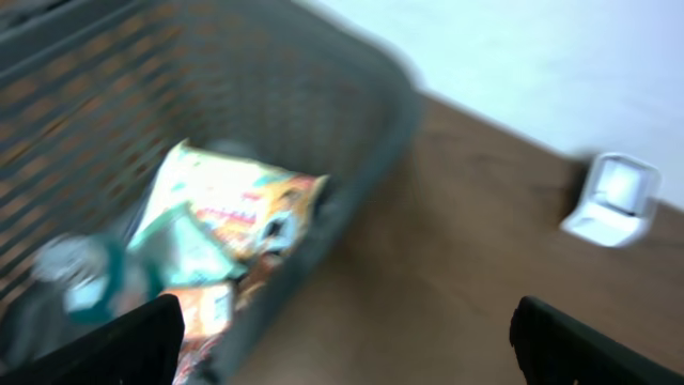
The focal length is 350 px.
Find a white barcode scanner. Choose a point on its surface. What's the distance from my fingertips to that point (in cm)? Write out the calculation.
Where the fingertips would meet: pixel (341, 316), depth ≈ 9.5 cm
White barcode scanner: pixel (611, 217), depth ≈ 50.5 cm
Ahead = object depth − fingertip depth = 50.5 − 9.5 = 41.0 cm
Right of the fingertips ≈ 39.4 cm
Down from the fingertips ≈ 0.2 cm
Total distance = √(ahead² + right² + down²) = √(41.0² + 39.4² + 0.2²) = 56.9 cm
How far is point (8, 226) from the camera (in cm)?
32.8
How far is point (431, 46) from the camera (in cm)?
58.8
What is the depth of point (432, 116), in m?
0.640
